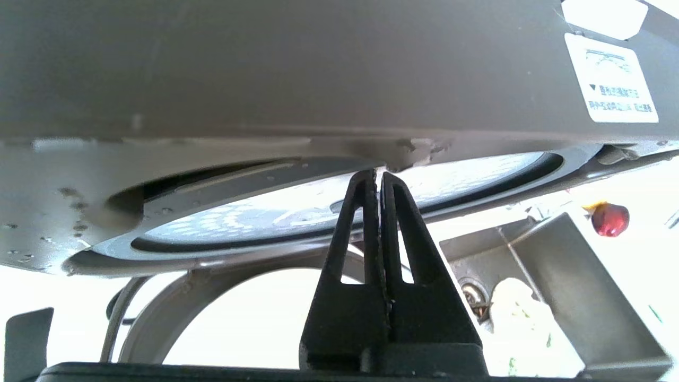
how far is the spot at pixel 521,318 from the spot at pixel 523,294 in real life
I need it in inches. 2.7 in.
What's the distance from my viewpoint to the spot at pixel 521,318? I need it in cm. 90.6 cm.
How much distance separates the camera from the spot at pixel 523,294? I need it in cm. 94.1 cm.
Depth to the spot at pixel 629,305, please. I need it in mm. 813 mm.
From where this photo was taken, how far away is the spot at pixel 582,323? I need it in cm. 89.8 cm.
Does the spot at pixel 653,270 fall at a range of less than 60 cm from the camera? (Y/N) N.
